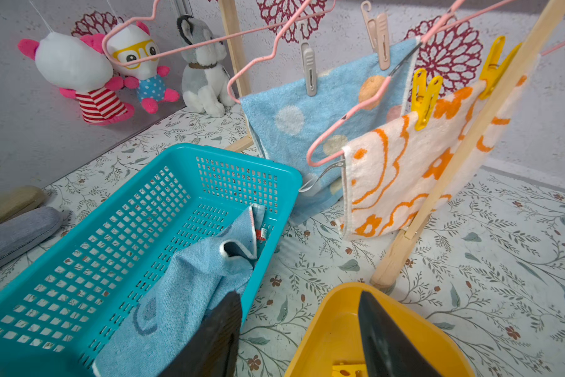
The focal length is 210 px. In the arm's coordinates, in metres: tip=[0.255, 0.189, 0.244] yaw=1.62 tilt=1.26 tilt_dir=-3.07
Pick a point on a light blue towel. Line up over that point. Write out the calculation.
Light blue towel: at (293, 120)
Going straight down, the gripper lands at: (309, 375)
Error right in the image ≈ -0.014 m
Error up in the image ≈ 0.249 m
Image right, in the arm's axes = (cos(yaw), sin(yaw)) = (cos(1.62), sin(1.62)) = (-0.049, 0.999)
Image up, in the arm's axes = (-sin(yaw), cos(yaw)) = (-0.999, -0.049)
Move = error right × image right + error up × image up = -0.014 × (-0.049, 0.999) + 0.249 × (-0.999, -0.049) = (-0.248, -0.026) m
Goal = tip + move = (0.255, 0.189) + (-0.248, -0.026) = (0.007, 0.163) m
Length of the move = √((-0.248)² + (-0.026)²) = 0.249 m
Lined up to begin with (within 0.02 m)? 0.249 ≥ 0.02, so no
